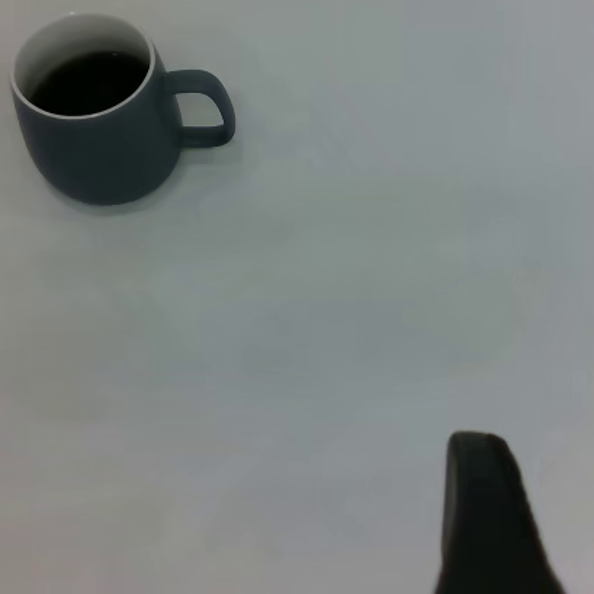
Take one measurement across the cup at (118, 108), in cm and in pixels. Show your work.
True span ≈ 11.7 cm
Edges: (60, 19), (165, 180)
Span in pixels = √((165 - 60)² + (180 - 19)²) = 192 px
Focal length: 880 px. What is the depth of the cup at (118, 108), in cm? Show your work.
Depth = focal length · true span / span in pixels = 880 · 11.7 / 192 = 53.6 cm
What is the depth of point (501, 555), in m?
0.093
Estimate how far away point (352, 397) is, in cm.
49.7
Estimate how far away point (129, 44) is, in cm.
55.1
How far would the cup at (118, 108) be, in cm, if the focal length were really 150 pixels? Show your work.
Depth = focal length · true span / span in pixels = 150 · 11.7 / 192 = 9.1 cm
